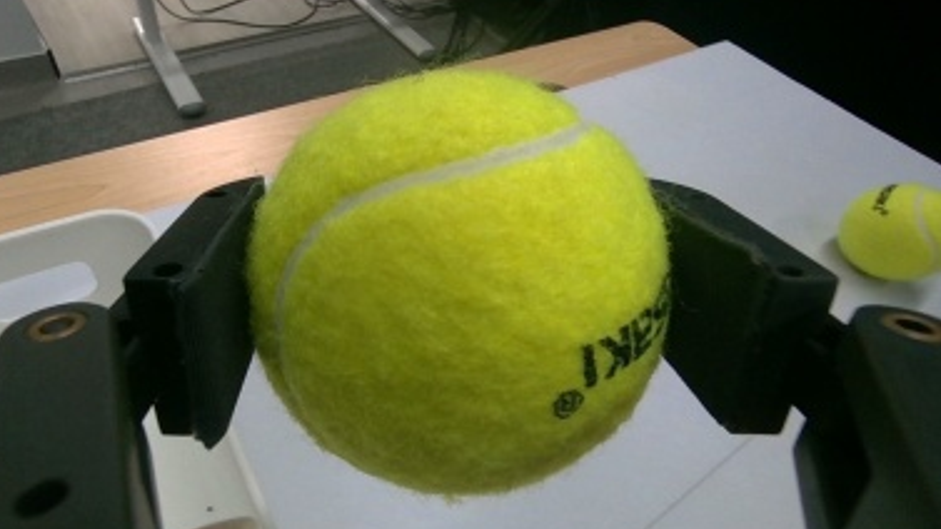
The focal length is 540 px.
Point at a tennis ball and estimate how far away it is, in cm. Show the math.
Position in the image: (889, 238)
Endpoints: (891, 185), (891, 278)
Apparent size = 278 - 185 = 93 px
True size ≈ 6.2 cm
Depth = focal length · true size / apparent size = 540 · 6.2 / 93 = 36.0 cm
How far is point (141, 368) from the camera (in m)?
0.077
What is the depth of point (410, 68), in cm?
182.2
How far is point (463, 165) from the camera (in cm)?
7.2
